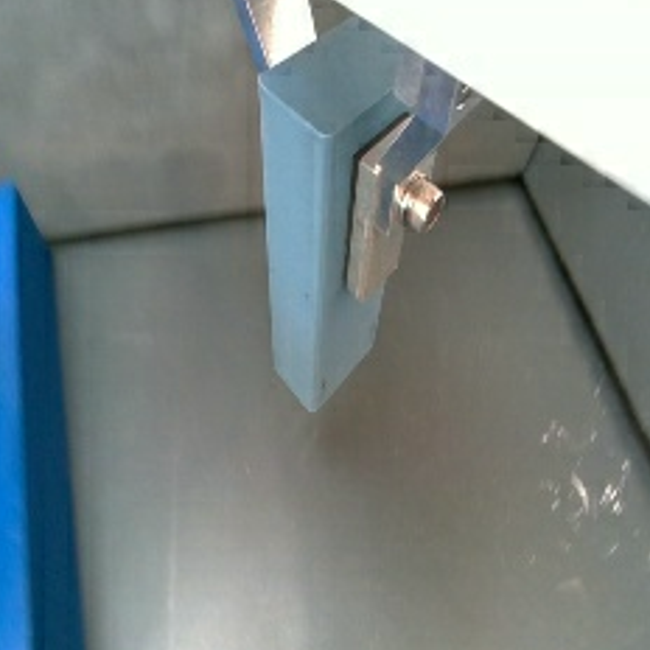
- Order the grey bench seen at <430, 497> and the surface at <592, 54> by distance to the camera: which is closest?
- the surface at <592, 54>
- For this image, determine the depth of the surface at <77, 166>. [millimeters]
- 290 millimeters
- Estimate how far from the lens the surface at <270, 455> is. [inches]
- 9.3 inches
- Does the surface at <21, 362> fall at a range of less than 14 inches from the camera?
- yes
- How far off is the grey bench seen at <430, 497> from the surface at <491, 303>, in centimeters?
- 10.9 centimeters
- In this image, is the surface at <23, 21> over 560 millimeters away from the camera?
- no
